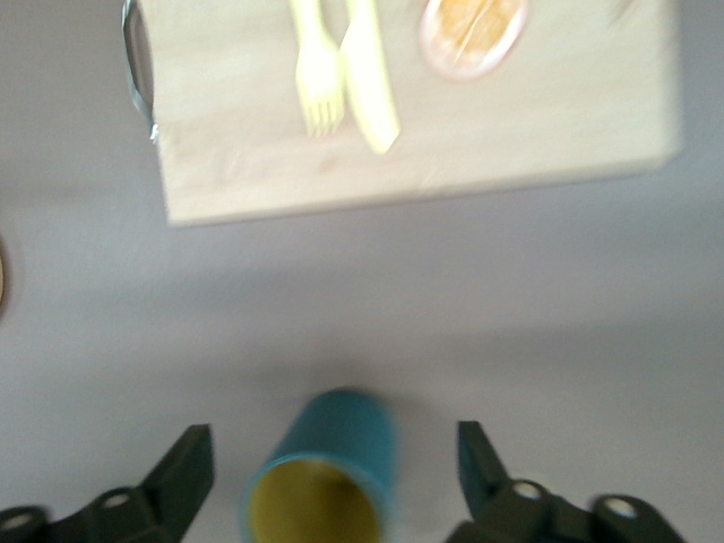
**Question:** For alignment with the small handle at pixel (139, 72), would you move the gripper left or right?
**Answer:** left

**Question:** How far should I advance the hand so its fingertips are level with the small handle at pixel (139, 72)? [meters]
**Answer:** 0.171

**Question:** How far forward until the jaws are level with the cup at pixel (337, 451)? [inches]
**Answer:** 2.4

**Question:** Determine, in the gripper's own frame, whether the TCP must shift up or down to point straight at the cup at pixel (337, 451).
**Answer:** down

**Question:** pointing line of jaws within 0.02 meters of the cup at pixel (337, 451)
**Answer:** nope

